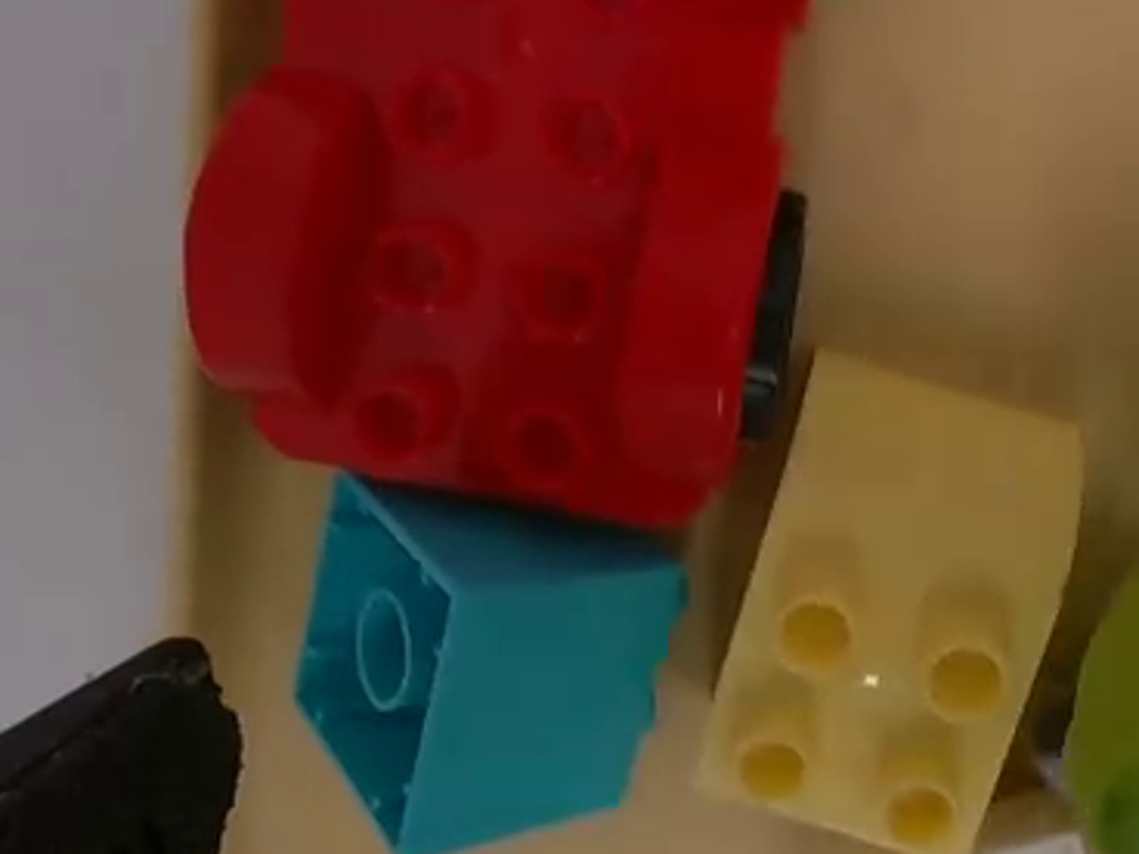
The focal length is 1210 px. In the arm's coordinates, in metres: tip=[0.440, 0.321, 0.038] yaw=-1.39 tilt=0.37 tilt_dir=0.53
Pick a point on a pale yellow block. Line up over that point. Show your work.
Pale yellow block: at (920, 533)
Spot straight below the gripper: (794, 556)
Offset right in the picture: about 0.014 m
Offset up in the picture: about 0.004 m
Picture right, in the arm's axes = (cos(yaw), sin(yaw)) = (cos(-1.39), sin(-1.39)) = (0.180, -0.984)
Picture up, in the arm's axes = (-sin(yaw), cos(yaw)) = (0.984, 0.180)
Move = offset right * picture right + offset up * picture up = 0.014 * (0.180, -0.984) + 0.004 * (0.984, 0.180) = (0.006, -0.013) m
Target = tip + move = (0.440, 0.321) + (0.006, -0.013) = (0.446, 0.308) m
Distance to move = sqrt(0.006^2 + (-0.013)^2) = 0.014 m
Lined up to begin with (within 0.02 m)? 0.014 < 0.02, so yes
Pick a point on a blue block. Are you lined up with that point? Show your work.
Blue block: at (487, 642)
Spot straight below the gripper: (794, 556)
Offset right in the picture: about -0.031 m
Offset up in the picture: about -0.006 m
Picture right, in the arm's axes = (cos(yaw), sin(yaw)) = (cos(-1.39), sin(-1.39)) = (0.180, -0.984)
Picture up, in the arm's axes = (-sin(yaw), cos(yaw)) = (0.984, 0.180)
Move = offset right * picture right + offset up * picture up = -0.031 * (0.180, -0.984) + (-0.006) * (0.984, 0.180) = (-0.011, 0.029) m
Target = tip + move = (0.440, 0.321) + (-0.011, 0.029) = (0.429, 0.350) m
Distance to move = sqrt((-0.011)^2 + 0.029^2) = 0.031 m
Lined up (within 0.02 m)? 0.031 >= 0.02, so no
